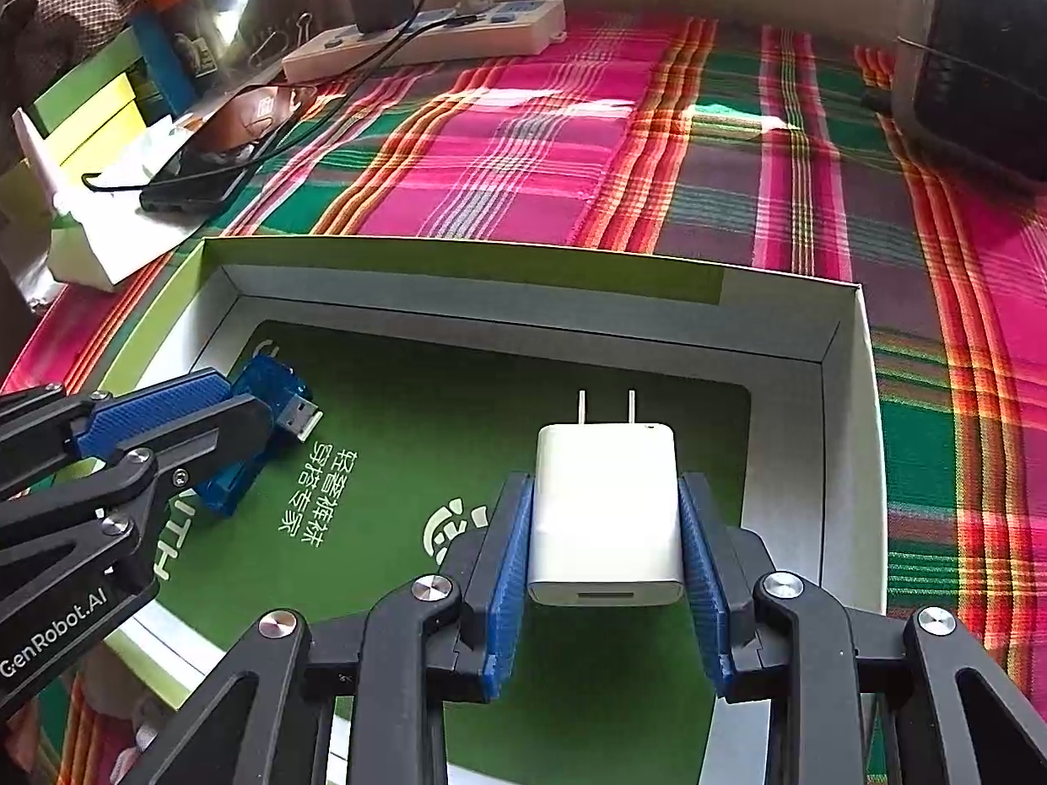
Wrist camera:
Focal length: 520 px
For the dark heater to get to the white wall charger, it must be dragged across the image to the left.
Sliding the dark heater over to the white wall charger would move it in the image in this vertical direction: down.
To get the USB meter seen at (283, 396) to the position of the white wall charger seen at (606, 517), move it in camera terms 0.102 meters right, 0.021 meters down and 0.037 meters back.
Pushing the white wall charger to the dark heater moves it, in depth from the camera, farther
